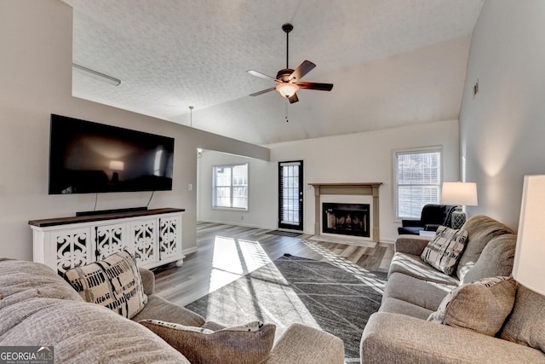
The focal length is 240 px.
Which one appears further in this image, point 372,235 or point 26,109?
point 372,235

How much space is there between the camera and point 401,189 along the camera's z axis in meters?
5.23

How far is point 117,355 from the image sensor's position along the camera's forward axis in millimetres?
488

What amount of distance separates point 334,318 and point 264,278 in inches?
48.0

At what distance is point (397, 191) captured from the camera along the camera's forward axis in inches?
207

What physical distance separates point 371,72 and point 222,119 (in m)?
3.89

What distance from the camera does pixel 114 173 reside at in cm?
327

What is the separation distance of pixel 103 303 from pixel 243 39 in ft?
11.1

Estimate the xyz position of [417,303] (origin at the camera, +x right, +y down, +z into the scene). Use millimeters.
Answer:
(1019, 849, 1670)

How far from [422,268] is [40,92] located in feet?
14.8

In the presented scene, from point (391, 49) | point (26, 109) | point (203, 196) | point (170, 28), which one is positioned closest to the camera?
point (26, 109)

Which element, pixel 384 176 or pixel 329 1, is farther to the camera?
pixel 384 176

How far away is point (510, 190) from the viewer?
1.89 metres

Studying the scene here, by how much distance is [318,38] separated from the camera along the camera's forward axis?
11.0 ft

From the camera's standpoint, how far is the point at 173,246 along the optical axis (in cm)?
372

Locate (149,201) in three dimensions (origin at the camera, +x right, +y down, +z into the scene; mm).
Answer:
(-2000, 318, 3867)

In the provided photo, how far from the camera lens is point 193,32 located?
318 cm

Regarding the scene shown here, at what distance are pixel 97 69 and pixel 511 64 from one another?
5410 millimetres

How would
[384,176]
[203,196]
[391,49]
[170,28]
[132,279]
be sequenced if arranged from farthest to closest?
[203,196] → [384,176] → [391,49] → [170,28] → [132,279]

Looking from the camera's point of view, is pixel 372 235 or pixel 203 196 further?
pixel 203 196

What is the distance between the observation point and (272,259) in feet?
13.6

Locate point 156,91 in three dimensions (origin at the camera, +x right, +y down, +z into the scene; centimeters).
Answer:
(-249, -193, 509)

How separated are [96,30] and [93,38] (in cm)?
22
